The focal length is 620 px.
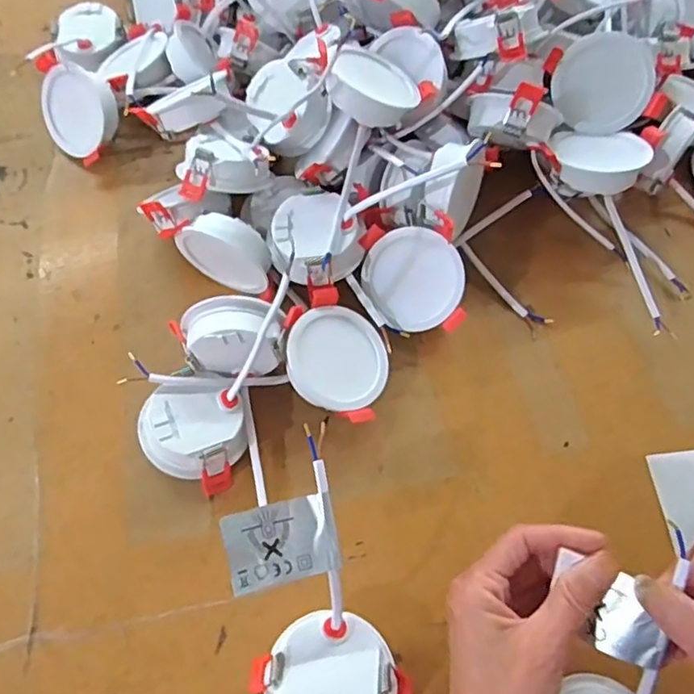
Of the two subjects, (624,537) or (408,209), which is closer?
(624,537)

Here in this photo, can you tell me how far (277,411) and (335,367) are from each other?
53 millimetres

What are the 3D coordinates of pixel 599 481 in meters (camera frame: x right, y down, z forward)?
(0.167, 0.088, 0.420)

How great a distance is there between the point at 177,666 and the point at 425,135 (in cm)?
40.5

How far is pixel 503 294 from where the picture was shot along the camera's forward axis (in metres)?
0.477

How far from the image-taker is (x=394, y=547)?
1.313ft

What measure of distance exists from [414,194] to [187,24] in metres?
0.266

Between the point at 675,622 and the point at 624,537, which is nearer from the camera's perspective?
the point at 675,622

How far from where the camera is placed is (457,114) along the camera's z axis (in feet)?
1.580

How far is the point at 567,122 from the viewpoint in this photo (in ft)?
1.572

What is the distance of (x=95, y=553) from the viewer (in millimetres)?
394

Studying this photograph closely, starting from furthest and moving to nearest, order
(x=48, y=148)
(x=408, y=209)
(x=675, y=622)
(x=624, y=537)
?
(x=48, y=148), (x=408, y=209), (x=624, y=537), (x=675, y=622)

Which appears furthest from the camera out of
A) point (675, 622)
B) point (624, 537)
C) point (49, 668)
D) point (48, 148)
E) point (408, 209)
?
point (48, 148)

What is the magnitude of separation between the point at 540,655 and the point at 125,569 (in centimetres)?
24.5

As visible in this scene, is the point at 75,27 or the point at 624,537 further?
the point at 75,27

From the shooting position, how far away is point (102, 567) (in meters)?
0.390

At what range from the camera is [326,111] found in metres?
0.453

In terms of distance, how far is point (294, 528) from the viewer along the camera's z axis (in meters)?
0.336

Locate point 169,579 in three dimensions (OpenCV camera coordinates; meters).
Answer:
(-0.110, 0.142, 0.391)

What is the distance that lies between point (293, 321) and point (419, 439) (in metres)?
0.118

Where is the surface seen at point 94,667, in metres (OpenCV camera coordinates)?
(-0.146, 0.184, 0.369)

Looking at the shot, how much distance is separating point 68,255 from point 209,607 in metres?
0.282

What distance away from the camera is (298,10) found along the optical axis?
0.495 m
